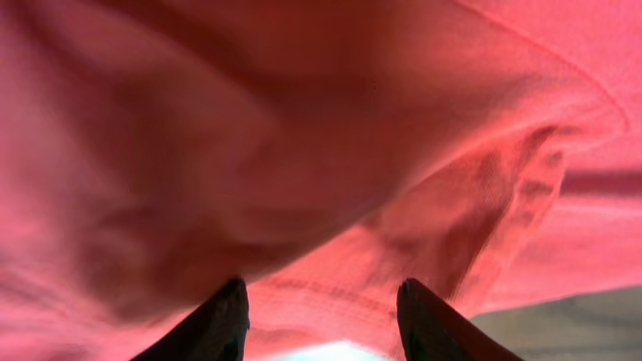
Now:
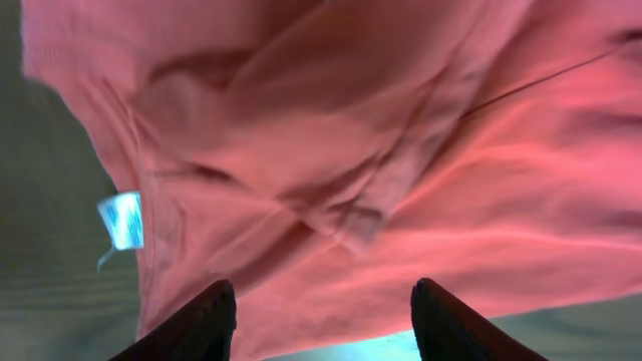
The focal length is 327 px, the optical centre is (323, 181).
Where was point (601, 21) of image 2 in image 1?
out of view
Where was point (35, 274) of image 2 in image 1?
out of view
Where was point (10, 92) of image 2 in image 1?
out of view
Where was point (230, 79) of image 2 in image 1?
out of view
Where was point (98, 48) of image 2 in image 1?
out of view
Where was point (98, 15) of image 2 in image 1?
out of view
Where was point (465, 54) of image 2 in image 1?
out of view
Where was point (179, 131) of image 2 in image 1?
out of view
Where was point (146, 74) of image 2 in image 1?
out of view
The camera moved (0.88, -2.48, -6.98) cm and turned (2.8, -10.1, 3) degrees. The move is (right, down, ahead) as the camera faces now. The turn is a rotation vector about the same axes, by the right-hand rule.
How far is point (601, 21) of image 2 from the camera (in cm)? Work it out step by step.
Match in image 1: out of view, so can't triangulate
Estimated depth: about 15.2 cm
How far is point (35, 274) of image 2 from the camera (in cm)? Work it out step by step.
Match in image 1: out of view, so can't triangulate
Estimated depth: about 19.4 cm
